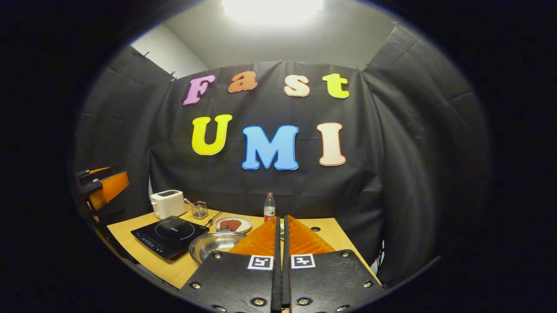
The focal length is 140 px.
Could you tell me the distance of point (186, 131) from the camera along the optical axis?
882 millimetres

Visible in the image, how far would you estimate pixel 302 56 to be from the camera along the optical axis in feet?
5.75

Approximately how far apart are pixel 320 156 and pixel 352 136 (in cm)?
25.7

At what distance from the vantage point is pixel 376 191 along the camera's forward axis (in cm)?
66.2

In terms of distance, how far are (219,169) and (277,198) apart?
0.43 meters

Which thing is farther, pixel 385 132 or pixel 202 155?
pixel 202 155

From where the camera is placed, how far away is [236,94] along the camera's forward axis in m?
0.91

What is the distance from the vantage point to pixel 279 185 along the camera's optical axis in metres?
0.83

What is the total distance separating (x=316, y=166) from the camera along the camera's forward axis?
80.3 cm

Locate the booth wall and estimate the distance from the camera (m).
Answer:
(391,174), 0.576 m

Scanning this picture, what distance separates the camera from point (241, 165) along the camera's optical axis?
861mm

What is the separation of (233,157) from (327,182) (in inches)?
23.80

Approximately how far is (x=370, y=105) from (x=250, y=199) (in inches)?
41.92

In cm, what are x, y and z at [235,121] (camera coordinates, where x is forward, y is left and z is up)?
(88.8, 29.9, 29.8)

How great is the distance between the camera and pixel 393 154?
0.58 metres

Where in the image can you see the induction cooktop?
[169,235]

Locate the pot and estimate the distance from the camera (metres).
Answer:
(213,244), 0.413 metres

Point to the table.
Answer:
(165,267)

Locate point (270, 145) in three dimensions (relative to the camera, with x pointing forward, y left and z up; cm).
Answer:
(84.6, 5.4, 9.5)

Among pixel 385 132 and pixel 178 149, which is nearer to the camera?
pixel 385 132

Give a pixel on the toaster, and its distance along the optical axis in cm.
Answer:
[167,204], 55.7 cm
